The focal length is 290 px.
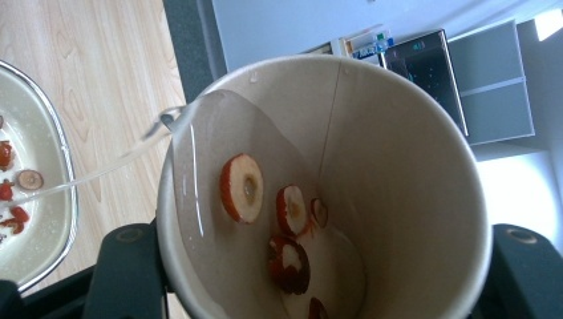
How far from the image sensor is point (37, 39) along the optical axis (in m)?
0.310

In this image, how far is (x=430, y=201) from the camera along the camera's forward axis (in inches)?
3.22

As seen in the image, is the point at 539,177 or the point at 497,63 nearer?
the point at 497,63

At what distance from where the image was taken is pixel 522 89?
1.833 metres

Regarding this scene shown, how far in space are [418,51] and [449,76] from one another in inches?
8.74

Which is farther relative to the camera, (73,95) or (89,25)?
(89,25)

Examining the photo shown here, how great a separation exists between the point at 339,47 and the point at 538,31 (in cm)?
163.3

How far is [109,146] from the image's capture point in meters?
0.359

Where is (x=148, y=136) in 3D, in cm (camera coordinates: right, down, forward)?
(-19.2, -3.3, 41.6)

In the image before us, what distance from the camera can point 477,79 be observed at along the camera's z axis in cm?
190.1

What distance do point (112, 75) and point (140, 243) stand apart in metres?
0.394

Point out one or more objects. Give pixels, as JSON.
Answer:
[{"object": "paper cup", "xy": [325, 186]}]

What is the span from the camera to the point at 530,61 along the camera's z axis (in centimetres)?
202.8

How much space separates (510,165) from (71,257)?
272.3 centimetres

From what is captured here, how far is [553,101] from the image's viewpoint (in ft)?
6.661

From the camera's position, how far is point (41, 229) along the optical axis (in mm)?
188

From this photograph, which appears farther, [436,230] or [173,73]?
[173,73]

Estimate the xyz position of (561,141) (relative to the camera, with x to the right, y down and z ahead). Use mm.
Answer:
(2012, -128, 2059)
